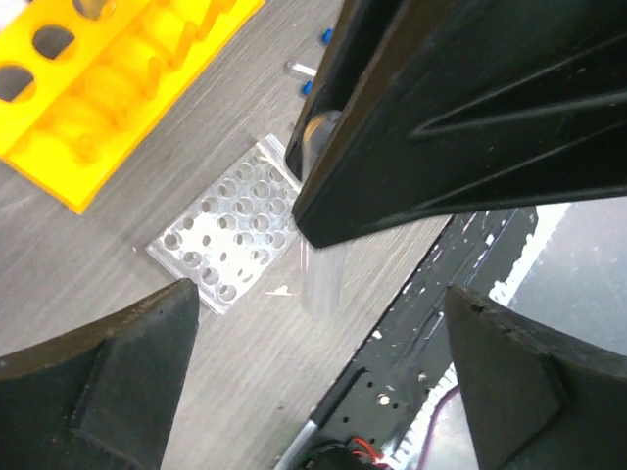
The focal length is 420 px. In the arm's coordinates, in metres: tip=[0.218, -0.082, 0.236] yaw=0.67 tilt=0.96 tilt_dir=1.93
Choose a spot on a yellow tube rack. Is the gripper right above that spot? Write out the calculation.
Yellow tube rack: at (66, 129)
Going straight down, the gripper lands at: (217, 264)
Gap right in the image: about -0.108 m
Gap up in the image: about 0.097 m
Image right, in the arm's axes = (cos(yaw), sin(yaw)) = (cos(0.67), sin(0.67)) = (0.784, 0.621)
Image up, in the arm's axes = (-sin(yaw), cos(yaw)) = (-0.621, 0.784)
Move = gap right * image right + gap up * image up = -0.108 * (0.784, 0.621) + 0.097 * (-0.621, 0.784) = (-0.145, 0.009) m
Target = tip + move = (0.218, -0.082) + (-0.145, 0.009) = (0.073, -0.073) m
Length of the move = sqrt((-0.145)^2 + 0.009^2) = 0.145 m
Lined up (within 0.02 m)? 0.145 >= 0.02, so no
